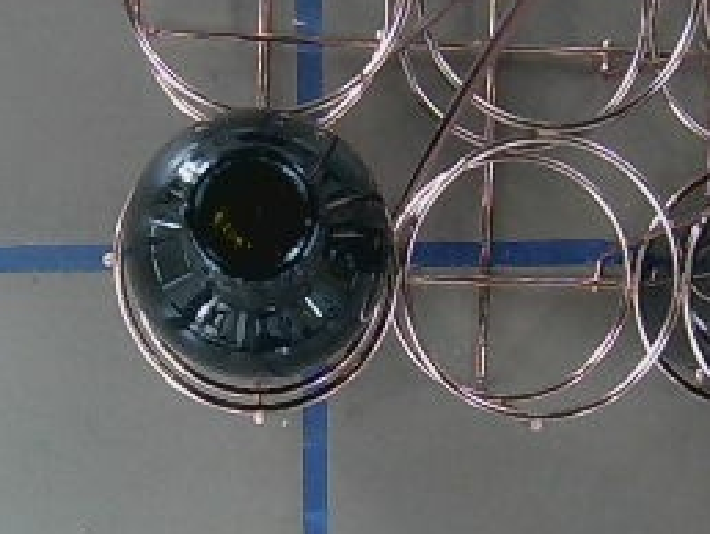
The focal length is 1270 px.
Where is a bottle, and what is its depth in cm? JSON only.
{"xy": [251, 235], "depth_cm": 24.2}
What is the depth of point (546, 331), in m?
0.505
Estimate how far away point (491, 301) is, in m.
0.502
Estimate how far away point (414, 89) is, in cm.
47.5
